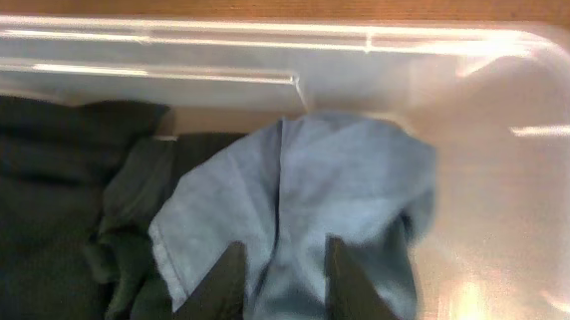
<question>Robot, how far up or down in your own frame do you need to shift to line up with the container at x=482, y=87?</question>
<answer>In the eye-in-hand camera, the up/down gap between the gripper's aim and the container is 0.3 in up.</answer>
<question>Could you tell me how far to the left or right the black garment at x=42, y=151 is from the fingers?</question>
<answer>The lateral move that lines the hand up with the black garment at x=42, y=151 is 6.1 in to the left.</answer>
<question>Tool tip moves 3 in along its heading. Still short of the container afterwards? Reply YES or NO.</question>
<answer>YES</answer>
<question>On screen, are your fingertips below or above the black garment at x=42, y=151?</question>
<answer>The fingertips appear below the black garment at x=42, y=151 in the picture.</answer>
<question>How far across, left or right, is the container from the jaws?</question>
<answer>Measured left/right from the fingertips, the container sits 6.0 in to the right.</answer>
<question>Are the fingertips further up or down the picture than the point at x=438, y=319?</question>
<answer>The fingertips are further up in the picture.</answer>
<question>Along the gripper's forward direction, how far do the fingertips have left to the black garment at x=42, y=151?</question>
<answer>The forward distance from the fingertips along the approach axis to the black garment at x=42, y=151 is 4.7 in.</answer>
